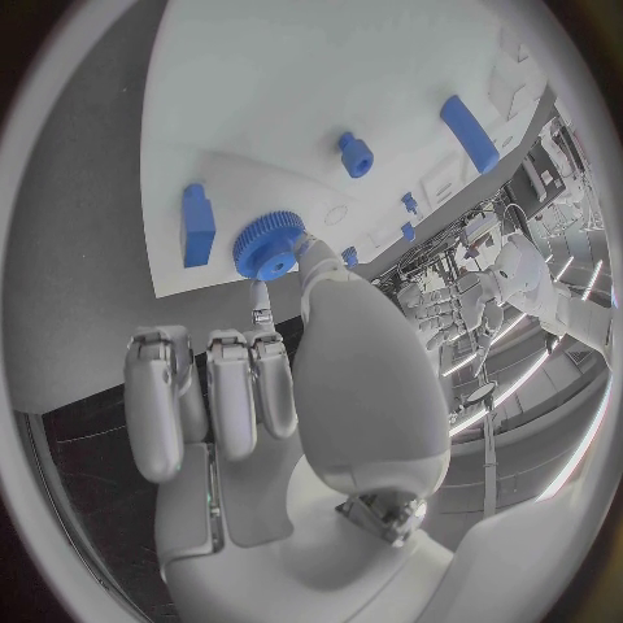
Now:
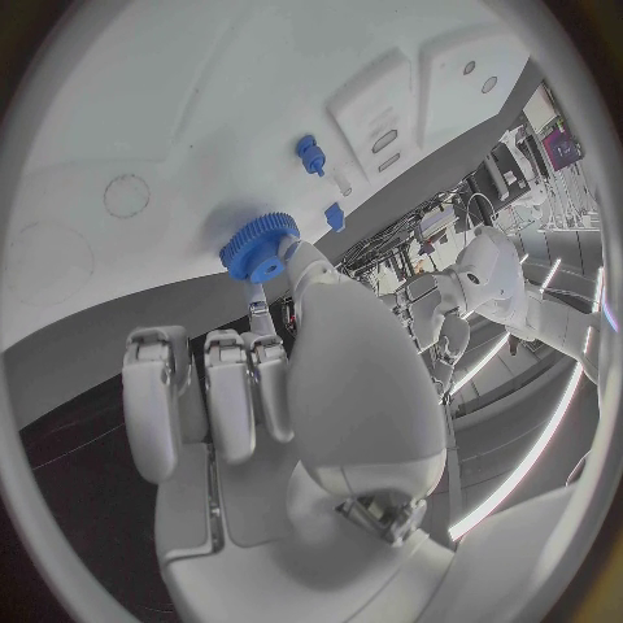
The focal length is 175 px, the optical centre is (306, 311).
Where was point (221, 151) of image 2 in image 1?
[375, 200]
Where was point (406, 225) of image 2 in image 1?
[453, 231]
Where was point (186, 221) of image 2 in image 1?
[343, 230]
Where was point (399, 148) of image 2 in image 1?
[450, 188]
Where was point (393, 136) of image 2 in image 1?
[448, 185]
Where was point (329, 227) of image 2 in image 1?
[399, 237]
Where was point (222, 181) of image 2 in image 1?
[368, 212]
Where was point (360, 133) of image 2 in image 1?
[431, 188]
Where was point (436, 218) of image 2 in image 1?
[480, 224]
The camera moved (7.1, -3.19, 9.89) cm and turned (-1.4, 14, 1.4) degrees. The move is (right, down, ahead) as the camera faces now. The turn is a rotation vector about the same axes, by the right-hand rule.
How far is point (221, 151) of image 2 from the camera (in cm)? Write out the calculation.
In image 1: (375, 200)
Lens distortion: too large to triangulate
Depth ≈ 6.7 cm
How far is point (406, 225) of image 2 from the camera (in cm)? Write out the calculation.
In image 1: (453, 231)
Lens distortion: too large to triangulate
Depth ≈ 54.5 cm
